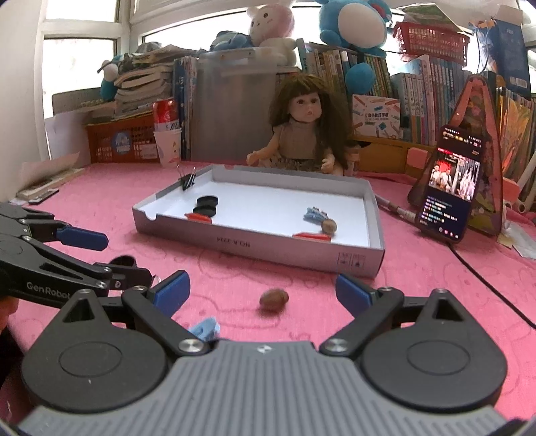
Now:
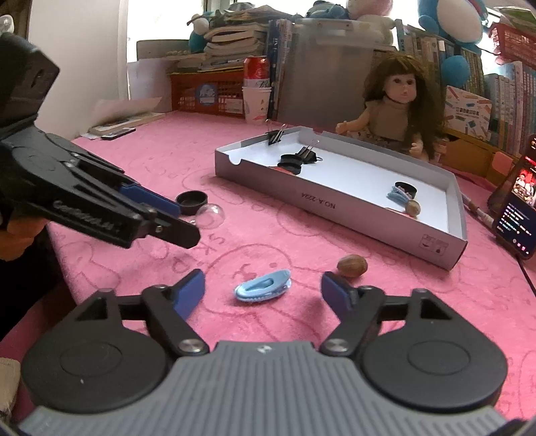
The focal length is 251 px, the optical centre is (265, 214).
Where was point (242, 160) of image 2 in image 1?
[157, 215]
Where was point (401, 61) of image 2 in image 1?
[303, 82]
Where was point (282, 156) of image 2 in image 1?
[198, 199]
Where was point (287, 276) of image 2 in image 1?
[214, 323]
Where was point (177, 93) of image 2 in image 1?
[94, 145]
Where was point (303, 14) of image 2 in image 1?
[207, 48]
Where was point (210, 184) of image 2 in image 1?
[134, 242]
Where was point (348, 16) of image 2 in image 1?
[251, 42]
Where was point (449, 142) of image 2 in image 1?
[361, 149]
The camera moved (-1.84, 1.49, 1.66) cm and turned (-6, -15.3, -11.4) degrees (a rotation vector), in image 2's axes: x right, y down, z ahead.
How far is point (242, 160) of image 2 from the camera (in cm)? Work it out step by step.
Match in image 1: (157, 215)
Lens distortion: too large to triangulate
Depth ~ 27.9 cm
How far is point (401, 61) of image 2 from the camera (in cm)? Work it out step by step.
Match in image 1: (303, 82)
Lens distortion: too large to triangulate
Depth ~ 34.4 cm
